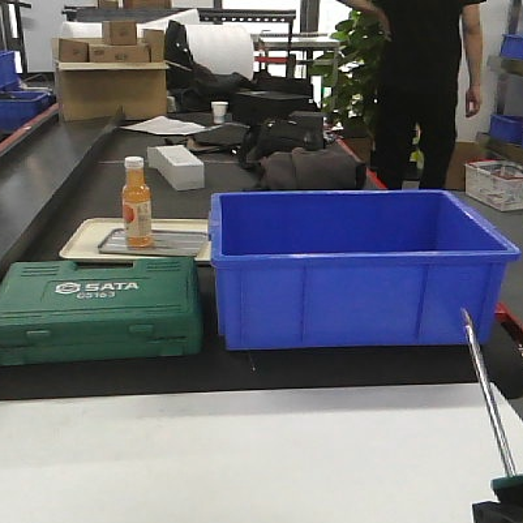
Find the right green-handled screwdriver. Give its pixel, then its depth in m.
(506, 484), 0.369 m
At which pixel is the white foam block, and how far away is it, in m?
(180, 166), 1.883 m
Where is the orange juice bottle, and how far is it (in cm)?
(137, 206), 141.0 cm
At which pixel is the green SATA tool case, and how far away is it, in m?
(44, 311), 1.039 m
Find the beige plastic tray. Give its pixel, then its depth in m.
(84, 241), 1.489 m
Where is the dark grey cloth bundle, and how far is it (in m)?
(304, 167), 1.706 m
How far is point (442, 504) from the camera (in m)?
0.806
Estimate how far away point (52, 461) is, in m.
0.882
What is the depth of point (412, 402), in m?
1.003
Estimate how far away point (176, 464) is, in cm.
87.3
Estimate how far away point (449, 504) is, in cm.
80.5
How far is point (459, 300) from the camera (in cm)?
102.6
